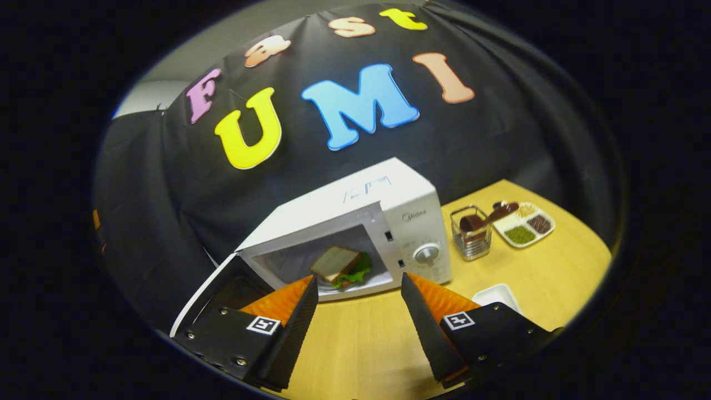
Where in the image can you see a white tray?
(497,295)

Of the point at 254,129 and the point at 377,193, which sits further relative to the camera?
the point at 254,129

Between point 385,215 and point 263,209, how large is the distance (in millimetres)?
561

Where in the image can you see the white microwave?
(389, 200)

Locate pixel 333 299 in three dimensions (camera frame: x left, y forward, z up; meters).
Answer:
(0.062, 0.405, -0.288)

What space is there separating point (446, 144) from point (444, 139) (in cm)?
2.4

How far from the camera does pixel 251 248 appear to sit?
30.4 cm

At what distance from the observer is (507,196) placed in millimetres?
447

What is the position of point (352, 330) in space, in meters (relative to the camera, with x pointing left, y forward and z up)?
(0.009, 0.293, -0.314)

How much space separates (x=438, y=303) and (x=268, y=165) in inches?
25.59

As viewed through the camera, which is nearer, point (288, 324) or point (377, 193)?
point (288, 324)

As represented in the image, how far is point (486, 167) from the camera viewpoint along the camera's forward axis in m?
0.547

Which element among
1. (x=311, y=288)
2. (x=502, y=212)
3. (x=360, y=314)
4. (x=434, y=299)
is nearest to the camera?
(x=434, y=299)

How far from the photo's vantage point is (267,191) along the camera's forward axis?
23.77 inches

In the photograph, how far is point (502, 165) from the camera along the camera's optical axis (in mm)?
534

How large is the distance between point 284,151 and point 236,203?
32.5 cm

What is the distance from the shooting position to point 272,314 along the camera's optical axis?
0.254 ft

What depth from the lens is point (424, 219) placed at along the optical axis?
0.768 ft

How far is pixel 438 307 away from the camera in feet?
0.273
